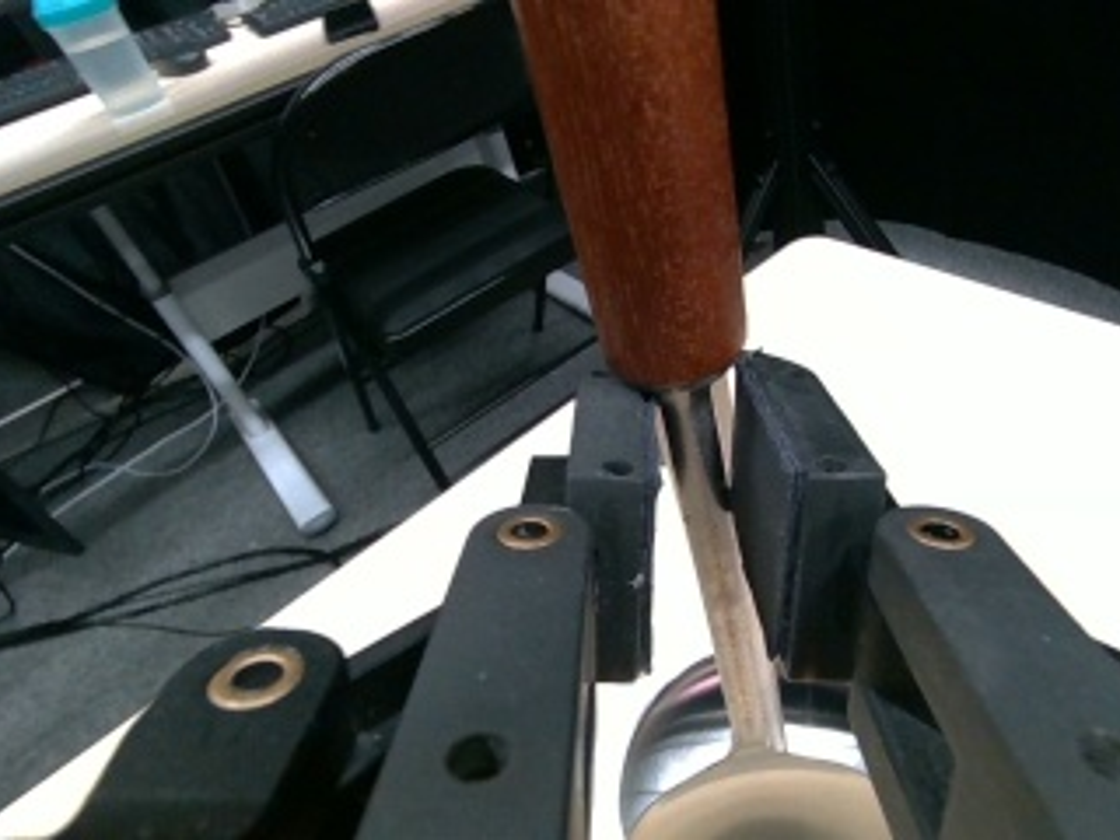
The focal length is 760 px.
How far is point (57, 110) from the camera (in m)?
1.027
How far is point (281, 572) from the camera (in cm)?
130.7
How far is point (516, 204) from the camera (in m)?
1.226
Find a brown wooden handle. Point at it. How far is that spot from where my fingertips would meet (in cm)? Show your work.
Where the fingertips would meet: pixel (708, 433), depth ≈ 11.2 cm
Brown wooden handle: pixel (621, 54), depth ≈ 7.5 cm
Forward = object depth - fingertip depth = 7.5 - 11.2 = -3.7 cm
Right of the fingertips ≈ -1.2 cm
Down from the fingertips ≈ -3.8 cm
Distance = sqrt(forward^2 + right^2 + down^2) = sqrt((-3.7)^2 + (-1.2)^2 + (-3.8)^2) = 5.4 cm
